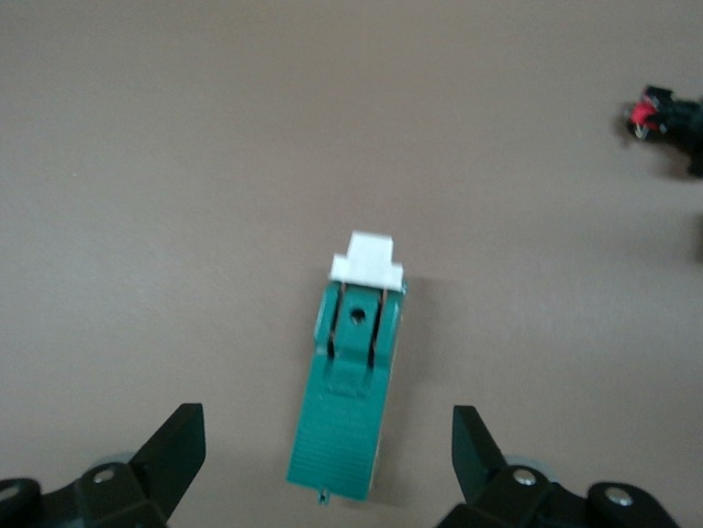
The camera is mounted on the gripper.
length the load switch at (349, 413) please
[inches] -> 5.5 inches
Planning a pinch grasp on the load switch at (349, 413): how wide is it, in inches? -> 1.7 inches
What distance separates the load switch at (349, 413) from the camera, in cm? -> 22.7 centimeters
